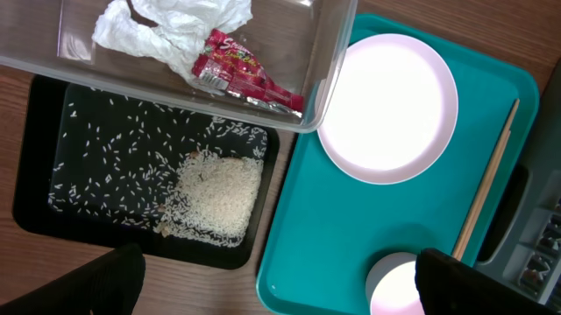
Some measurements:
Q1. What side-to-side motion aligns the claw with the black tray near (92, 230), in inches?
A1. left 9.4 inches

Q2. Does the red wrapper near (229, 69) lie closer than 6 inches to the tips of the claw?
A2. no

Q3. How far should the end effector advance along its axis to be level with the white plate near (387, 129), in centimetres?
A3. 28.4 centimetres

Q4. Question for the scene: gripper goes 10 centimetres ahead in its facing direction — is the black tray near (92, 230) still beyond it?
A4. yes

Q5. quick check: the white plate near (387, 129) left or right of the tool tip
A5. right

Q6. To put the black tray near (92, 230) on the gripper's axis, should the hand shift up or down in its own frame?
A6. down

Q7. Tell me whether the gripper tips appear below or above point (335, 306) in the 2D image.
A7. above

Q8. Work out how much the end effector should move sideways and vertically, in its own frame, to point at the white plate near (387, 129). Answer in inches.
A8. right 5.5 inches, down 2.3 inches

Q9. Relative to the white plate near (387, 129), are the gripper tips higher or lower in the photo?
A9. lower

